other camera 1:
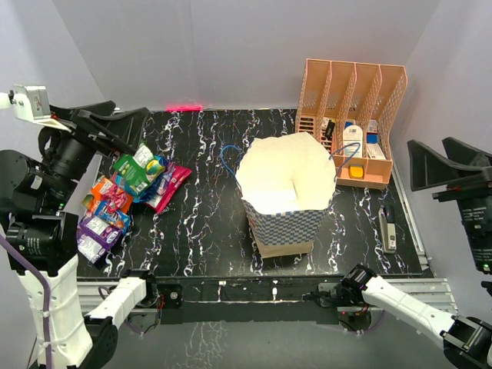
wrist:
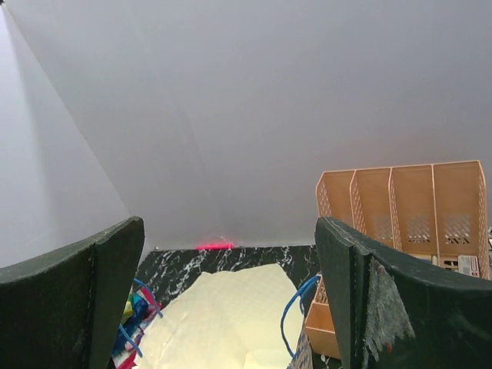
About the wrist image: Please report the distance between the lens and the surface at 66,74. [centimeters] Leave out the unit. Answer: 96.7
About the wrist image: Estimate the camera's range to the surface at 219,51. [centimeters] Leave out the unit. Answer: 77.5
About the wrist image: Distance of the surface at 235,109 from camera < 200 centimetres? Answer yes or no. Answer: yes
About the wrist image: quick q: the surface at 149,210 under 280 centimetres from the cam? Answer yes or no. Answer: yes
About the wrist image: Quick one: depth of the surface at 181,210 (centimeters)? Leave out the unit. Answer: 110.6
